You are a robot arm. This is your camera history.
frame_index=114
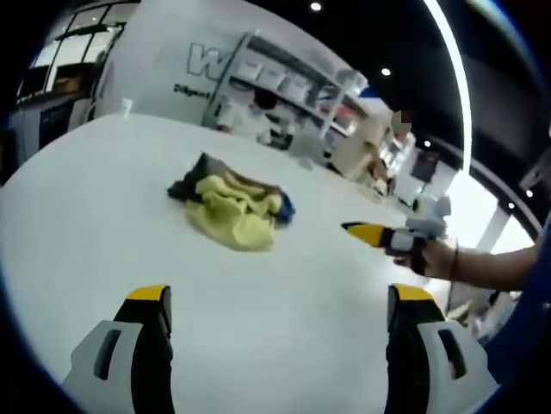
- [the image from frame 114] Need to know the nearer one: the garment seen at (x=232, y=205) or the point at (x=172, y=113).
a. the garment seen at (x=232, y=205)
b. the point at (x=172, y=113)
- a
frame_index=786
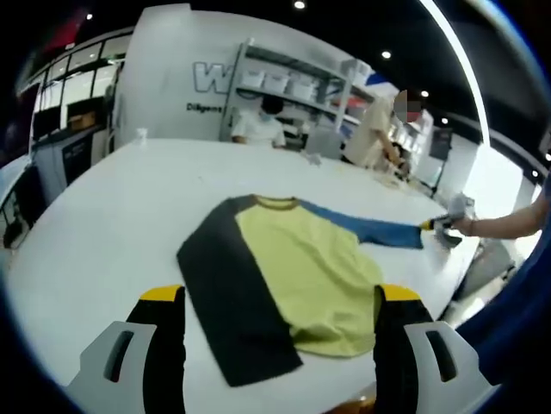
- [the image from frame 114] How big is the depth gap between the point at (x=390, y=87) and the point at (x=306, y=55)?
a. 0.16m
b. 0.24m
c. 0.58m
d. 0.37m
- c
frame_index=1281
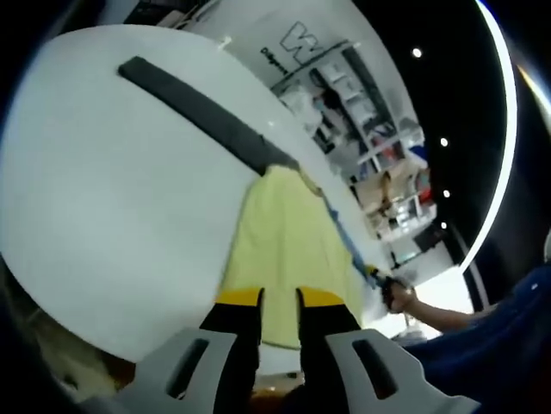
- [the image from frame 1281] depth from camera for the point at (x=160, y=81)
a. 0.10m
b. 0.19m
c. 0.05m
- b
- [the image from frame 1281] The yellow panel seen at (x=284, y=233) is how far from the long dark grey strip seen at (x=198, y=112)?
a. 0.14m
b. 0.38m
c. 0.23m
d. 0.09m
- c
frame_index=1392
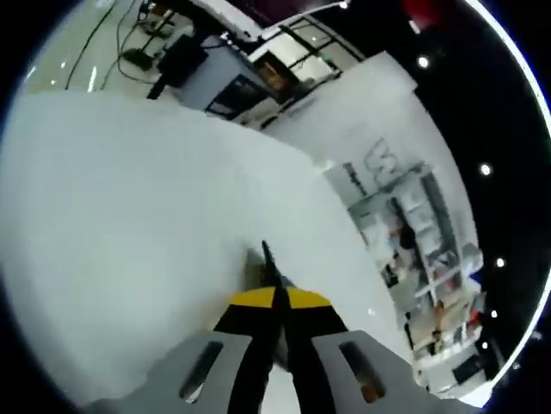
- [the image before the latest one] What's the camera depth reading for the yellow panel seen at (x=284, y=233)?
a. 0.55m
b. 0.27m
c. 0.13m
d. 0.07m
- b
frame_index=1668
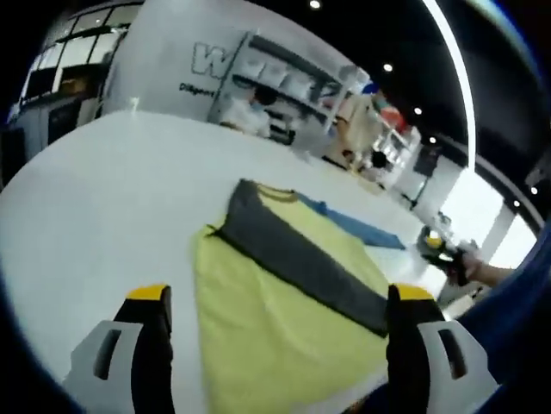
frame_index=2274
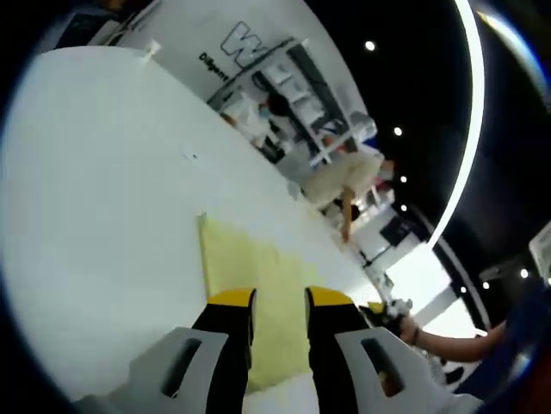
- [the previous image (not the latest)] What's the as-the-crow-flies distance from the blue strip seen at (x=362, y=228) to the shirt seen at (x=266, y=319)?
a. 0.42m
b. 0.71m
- a
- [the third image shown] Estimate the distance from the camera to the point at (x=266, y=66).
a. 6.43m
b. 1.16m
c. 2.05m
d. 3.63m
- c
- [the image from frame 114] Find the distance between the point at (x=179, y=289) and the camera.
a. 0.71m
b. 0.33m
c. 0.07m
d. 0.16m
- d
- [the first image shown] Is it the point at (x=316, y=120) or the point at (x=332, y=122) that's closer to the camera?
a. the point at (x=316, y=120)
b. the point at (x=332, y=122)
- b
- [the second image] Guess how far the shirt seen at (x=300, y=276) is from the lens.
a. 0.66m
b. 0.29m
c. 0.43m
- b
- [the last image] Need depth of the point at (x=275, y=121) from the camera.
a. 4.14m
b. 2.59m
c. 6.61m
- b
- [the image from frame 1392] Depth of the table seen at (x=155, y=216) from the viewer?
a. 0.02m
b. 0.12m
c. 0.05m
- b
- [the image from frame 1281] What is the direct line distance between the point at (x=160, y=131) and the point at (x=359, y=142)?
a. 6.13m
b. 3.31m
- b
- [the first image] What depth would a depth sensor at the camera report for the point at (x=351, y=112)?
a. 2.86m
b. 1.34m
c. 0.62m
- a
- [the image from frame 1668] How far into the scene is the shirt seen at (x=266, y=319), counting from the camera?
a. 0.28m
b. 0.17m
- b
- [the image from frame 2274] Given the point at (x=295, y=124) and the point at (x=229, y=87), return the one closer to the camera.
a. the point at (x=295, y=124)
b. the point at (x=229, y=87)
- b
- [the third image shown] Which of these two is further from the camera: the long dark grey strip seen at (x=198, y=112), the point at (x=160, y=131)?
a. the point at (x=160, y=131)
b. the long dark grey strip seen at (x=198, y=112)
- b
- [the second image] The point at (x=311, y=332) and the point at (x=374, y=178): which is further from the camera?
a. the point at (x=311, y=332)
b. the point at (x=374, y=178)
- b
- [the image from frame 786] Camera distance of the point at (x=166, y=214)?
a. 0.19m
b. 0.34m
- b
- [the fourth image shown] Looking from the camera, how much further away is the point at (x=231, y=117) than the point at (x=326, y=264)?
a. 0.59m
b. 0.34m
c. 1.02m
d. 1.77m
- d
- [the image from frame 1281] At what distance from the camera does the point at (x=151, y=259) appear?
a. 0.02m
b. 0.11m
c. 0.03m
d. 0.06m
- b
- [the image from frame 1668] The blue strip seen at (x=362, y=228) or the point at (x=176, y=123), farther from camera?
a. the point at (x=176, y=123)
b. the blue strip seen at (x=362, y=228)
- a
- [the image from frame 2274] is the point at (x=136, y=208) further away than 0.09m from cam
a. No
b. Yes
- b
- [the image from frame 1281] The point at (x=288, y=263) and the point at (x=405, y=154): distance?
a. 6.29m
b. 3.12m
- b
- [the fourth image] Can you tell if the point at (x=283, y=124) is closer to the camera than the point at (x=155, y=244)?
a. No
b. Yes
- a
